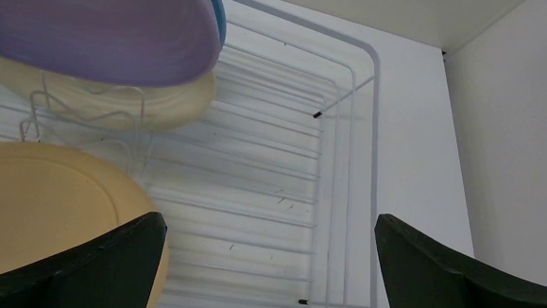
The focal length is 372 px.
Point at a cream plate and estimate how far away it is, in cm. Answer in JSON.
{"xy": [162, 101], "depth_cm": 35.1}
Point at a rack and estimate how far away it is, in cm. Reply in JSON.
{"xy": [350, 186], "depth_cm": 47.0}
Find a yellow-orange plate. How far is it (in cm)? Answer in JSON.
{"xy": [48, 205], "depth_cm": 25.2}
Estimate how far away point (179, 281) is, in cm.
36.8
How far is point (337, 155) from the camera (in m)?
0.48
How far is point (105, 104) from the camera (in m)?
0.35
